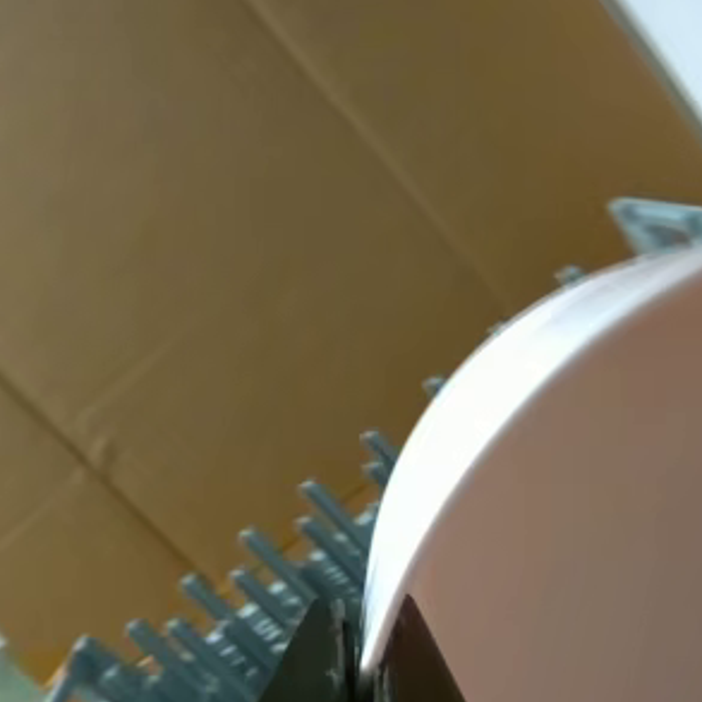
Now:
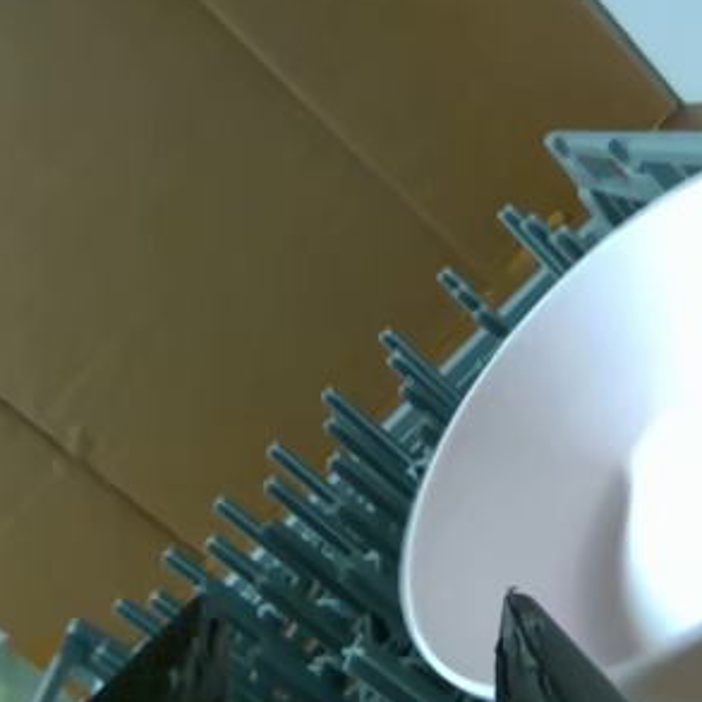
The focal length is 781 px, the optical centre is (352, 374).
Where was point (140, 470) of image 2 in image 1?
[160, 490]
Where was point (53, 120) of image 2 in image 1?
[119, 134]
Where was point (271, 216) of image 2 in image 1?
[323, 250]
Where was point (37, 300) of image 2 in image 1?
[79, 309]
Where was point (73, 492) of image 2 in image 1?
[90, 504]
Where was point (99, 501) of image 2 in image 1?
[116, 517]
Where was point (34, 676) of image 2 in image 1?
[30, 689]
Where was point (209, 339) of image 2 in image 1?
[246, 365]
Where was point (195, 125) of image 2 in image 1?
[257, 153]
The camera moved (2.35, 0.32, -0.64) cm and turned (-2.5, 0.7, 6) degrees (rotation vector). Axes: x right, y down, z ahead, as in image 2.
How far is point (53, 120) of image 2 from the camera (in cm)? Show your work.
In image 1: (119, 134)
Lens distortion: small
Without the rotation = (119, 134) rotated by (2.5, -0.7, -6) degrees = (79, 122)
Shift in x = 79 − 53 = 26 px
Pixels from centre = 79 − 352 = -273 px
Depth = (focal length × move right − pixels from centre × move ahead) / shift = (781 × 2.35 − (-273) × (-0.64)) / 26 = (1835.35 − 174.72) / 26 = 1660.63 / 26 = 63.9 cm
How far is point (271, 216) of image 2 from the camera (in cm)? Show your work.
In image 1: (323, 250)
Lens distortion: small
Without the rotation = (323, 250) rotated by (2.5, -0.7, -6) degrees = (298, 219)
Shift in x = 298 − 271 = 27 px
Pixels from centre = 298 − 352 = -54 px
Depth = (focal length × move right − pixels from centre × move ahead) / shift = (781 × 2.35 − (-54) × (-0.64)) / 27 = (1835.35 − 34.56) / 27 = 1800.79 / 27 = 66.7 cm
